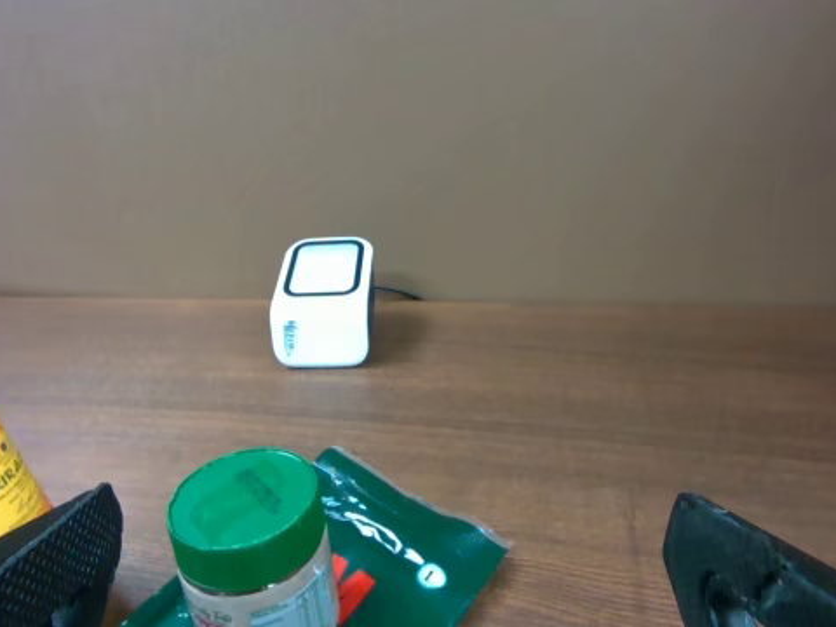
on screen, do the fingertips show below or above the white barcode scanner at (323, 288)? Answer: Below
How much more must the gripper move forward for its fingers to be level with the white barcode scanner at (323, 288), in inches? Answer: 16.3 inches
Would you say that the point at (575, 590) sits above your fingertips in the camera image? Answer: No
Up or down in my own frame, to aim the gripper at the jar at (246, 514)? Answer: Down
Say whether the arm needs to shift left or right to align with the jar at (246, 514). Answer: Left
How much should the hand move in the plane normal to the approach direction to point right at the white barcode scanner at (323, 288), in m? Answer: Left by 0.068 metres, then down by 0.127 metres
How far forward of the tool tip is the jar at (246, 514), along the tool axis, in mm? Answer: 104 millimetres
